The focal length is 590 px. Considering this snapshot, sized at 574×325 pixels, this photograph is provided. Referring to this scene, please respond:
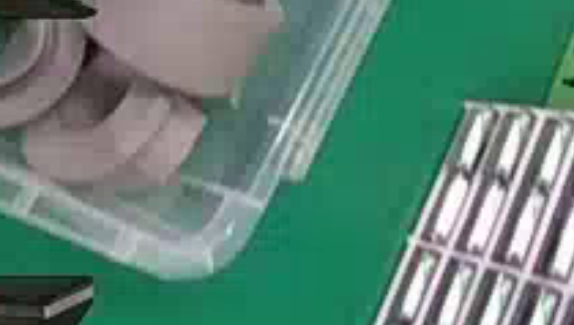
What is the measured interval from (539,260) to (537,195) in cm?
6.1

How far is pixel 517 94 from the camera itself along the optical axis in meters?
0.699

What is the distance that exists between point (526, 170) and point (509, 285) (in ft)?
0.365

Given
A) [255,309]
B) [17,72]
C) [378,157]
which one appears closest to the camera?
[17,72]

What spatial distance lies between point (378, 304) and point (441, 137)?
0.186m

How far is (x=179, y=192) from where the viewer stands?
0.337 meters

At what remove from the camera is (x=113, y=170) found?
31.3 cm

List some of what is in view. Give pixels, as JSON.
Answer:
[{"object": "clear bin", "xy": [176, 255]}]

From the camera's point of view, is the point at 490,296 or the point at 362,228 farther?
the point at 362,228

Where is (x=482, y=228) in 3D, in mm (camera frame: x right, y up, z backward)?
(187, -63, -548)

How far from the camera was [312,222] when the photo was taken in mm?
526

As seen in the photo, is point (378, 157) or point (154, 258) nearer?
point (154, 258)

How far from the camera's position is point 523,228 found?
51.8 centimetres

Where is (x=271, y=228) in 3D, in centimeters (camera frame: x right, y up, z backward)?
(-1.1, -5.5, -50.0)

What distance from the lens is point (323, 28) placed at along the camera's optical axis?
329mm

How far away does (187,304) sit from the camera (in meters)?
0.459

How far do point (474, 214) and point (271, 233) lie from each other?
0.669 ft

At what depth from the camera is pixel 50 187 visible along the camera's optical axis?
0.794ft
